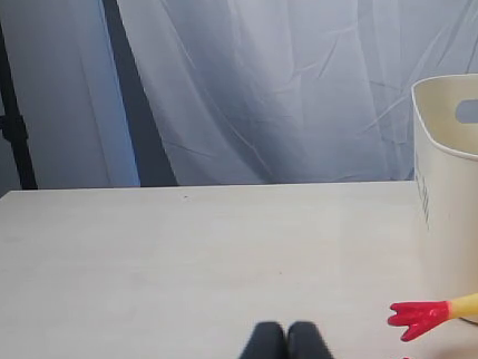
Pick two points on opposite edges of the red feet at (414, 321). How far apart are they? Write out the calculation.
Real size ≈ 3.9 cm
Edge pixels: (388, 322), (446, 320)
Size in the image = √((446 − 388)² + (322 − 320)²) = 58 px
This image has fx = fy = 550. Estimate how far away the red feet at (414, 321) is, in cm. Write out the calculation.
Depth = focal length × real size ÷ size in the image = 550 × 3.9 ÷ 58 = 37.0 cm
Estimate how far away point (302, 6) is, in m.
0.75
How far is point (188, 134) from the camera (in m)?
0.94
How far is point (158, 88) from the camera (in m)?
0.92
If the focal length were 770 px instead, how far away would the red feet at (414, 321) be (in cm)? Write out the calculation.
Depth = focal length × real size ÷ size in the image = 770 × 3.9 ÷ 58 = 51.8 cm
